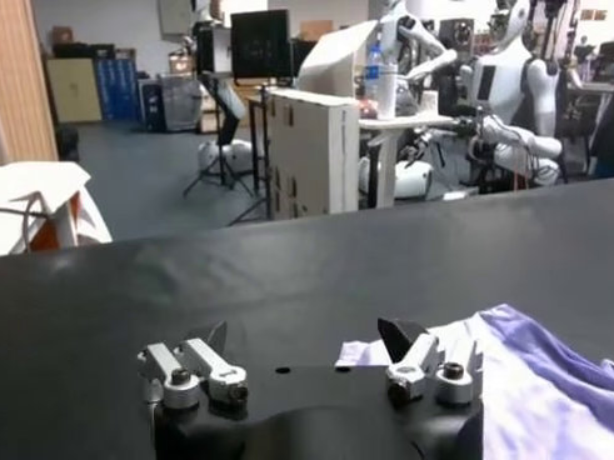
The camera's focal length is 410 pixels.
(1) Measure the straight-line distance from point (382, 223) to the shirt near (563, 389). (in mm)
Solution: I get 352 mm.
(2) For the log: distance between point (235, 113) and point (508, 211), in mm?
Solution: The distance is about 3305 mm.
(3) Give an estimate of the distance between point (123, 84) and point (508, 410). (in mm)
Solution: approx 7798 mm
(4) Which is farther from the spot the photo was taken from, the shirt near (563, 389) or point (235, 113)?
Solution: Looks like point (235, 113).
